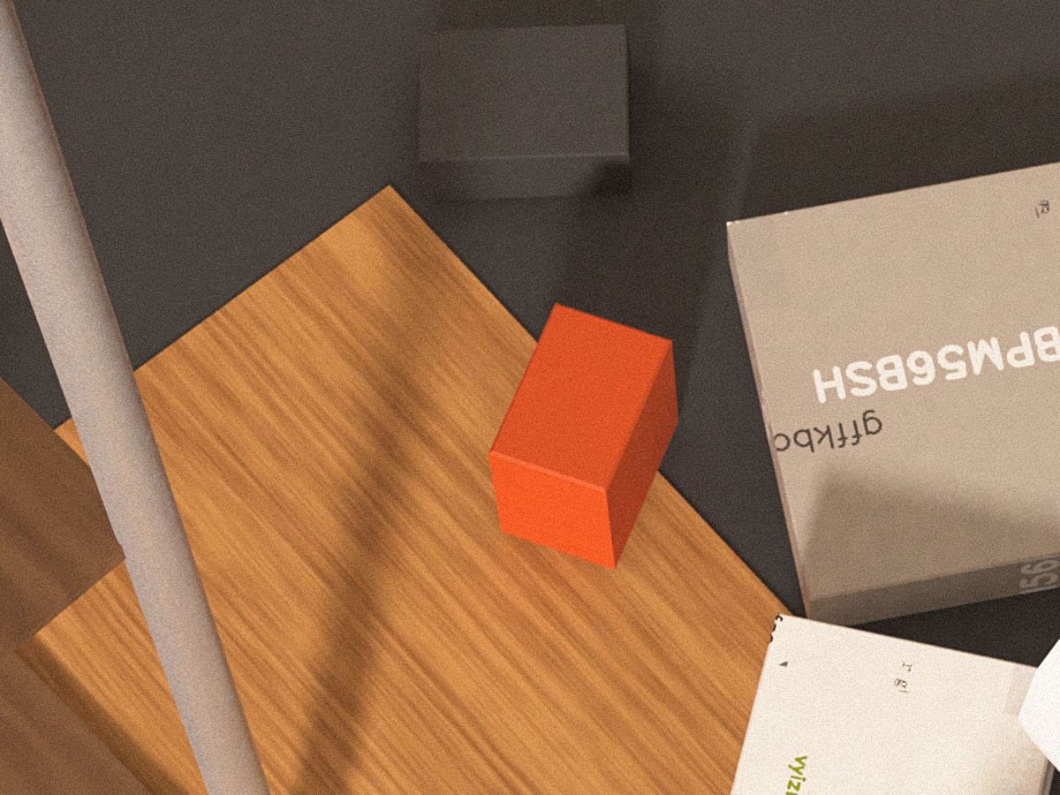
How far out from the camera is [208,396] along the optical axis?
1.437 metres

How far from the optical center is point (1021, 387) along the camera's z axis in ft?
4.561

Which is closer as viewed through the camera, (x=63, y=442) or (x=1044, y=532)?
(x=63, y=442)

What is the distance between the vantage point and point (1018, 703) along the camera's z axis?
1.304 m

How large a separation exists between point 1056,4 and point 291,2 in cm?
26.4

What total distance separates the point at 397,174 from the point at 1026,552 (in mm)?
260

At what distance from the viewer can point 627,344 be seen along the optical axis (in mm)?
1368

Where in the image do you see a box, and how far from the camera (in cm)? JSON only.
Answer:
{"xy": [526, 112], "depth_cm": 144.7}

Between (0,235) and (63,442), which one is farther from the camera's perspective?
(0,235)

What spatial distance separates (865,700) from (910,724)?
0.051 ft

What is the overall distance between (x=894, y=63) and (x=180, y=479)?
0.283 metres

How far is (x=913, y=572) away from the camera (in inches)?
53.68

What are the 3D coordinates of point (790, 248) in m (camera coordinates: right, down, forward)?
(0.085, -0.049, 1.419)

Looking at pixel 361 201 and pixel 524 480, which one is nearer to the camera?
pixel 524 480

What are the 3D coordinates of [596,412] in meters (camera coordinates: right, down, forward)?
(0.021, 0.005, 1.358)

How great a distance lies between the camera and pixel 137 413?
3.317 ft

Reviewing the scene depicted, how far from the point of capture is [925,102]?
1471 mm

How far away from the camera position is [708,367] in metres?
1.431
